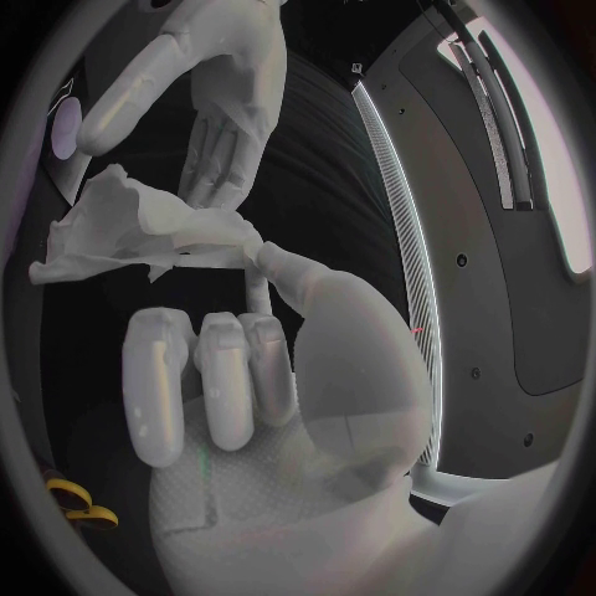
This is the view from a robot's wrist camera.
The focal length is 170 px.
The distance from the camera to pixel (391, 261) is 106.1 cm.
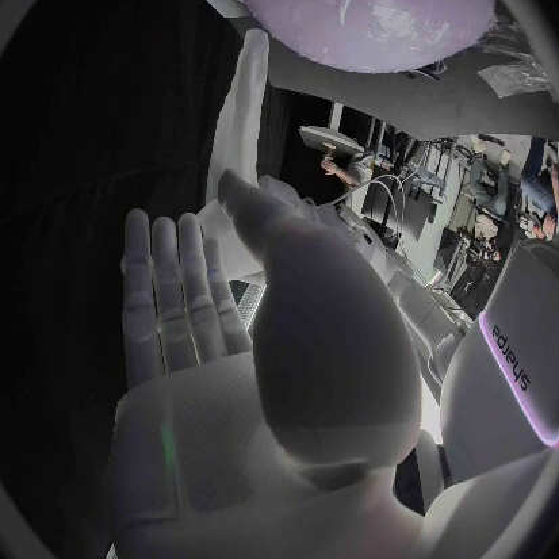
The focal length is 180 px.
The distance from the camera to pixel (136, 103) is 31.6 cm.
